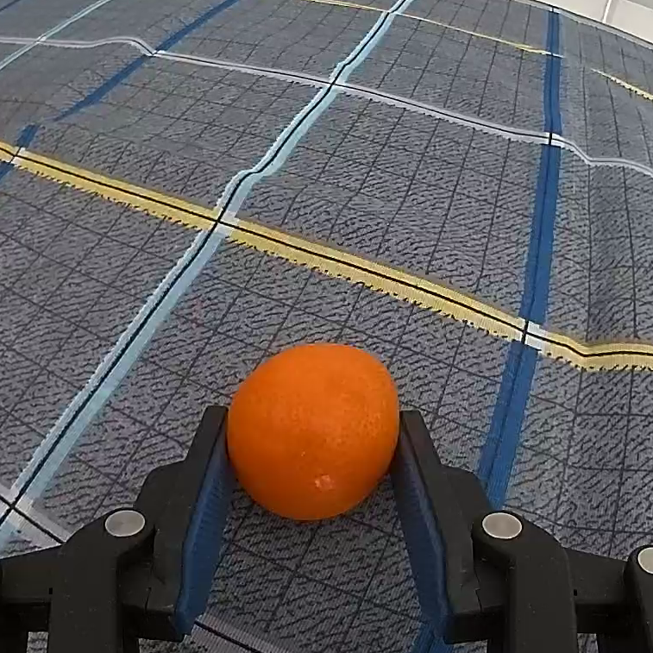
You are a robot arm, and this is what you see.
Query: how far away is the orange located at 315,415 from the camera in this shot
Give it in metres. A rough figure will do. Answer in a sentence.
Result: The orange located at 315,415 sits 0.10 meters from the camera.
Query: Do you know how wide the orange located at 315,415 is? Give it in metres. A rough figure will do. Answer in a sentence.
Result: The estimated width of the orange located at 315,415 is 0.04 meters.
